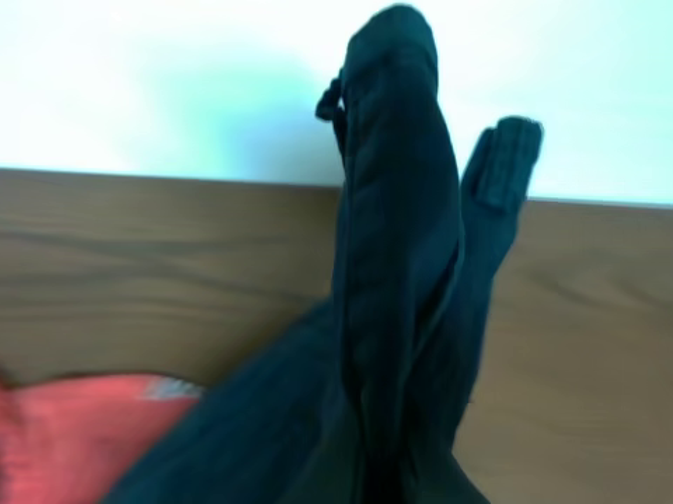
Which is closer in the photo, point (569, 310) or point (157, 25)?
point (157, 25)

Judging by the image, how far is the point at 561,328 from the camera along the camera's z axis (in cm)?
43.3

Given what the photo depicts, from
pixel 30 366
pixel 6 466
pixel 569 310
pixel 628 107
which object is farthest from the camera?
pixel 569 310

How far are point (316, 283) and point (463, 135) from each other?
0.656 feet

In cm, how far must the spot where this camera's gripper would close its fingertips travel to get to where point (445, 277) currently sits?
4.5

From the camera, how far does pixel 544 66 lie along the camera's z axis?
0.346 meters

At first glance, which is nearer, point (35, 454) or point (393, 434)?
point (393, 434)

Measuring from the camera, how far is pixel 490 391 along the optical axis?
0.403 m

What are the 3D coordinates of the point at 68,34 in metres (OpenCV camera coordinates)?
(-0.200, -0.163, 0.360)

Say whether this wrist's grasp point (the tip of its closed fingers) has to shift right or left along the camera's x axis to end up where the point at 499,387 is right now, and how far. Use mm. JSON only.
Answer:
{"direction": "right", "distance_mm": 141}

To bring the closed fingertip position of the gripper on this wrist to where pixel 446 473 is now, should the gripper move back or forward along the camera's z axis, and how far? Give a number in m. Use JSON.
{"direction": "back", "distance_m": 0.034}

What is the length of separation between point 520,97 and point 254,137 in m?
0.246

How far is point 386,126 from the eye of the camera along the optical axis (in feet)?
0.428

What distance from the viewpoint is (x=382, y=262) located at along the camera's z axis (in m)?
0.120

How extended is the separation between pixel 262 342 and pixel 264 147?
0.187m

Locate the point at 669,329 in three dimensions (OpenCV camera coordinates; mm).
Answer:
(343, 80, 434)

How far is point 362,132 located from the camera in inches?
5.29

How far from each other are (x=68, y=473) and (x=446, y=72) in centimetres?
40.7

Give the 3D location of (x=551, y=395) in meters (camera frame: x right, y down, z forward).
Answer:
(0.199, 0.133, 0.402)

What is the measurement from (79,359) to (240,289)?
145mm

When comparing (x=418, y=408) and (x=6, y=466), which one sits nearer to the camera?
(x=418, y=408)

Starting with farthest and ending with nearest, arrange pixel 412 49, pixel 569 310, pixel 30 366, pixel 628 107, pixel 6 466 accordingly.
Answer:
pixel 569 310 → pixel 30 366 → pixel 628 107 → pixel 6 466 → pixel 412 49

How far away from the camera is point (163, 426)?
0.366 meters

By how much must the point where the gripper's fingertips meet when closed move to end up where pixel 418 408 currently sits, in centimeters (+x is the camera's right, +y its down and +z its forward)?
(0.6, -0.5, -1.3)

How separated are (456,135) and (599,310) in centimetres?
23.3

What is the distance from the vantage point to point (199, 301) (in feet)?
1.441

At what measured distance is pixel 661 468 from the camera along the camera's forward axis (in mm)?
372
